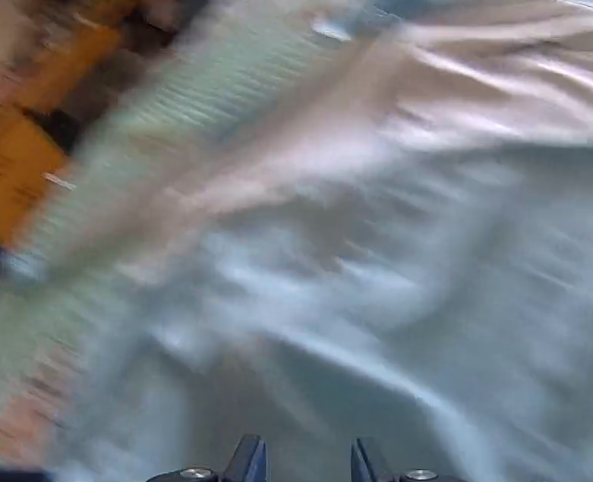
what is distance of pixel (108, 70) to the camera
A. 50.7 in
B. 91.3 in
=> B
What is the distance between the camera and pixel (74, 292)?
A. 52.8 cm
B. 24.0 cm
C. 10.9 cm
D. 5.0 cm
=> A
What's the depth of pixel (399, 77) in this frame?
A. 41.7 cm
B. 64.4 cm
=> A
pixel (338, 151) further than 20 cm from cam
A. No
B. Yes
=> B
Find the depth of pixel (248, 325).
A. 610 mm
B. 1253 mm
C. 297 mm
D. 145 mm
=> C
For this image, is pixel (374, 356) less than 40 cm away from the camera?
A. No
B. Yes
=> B
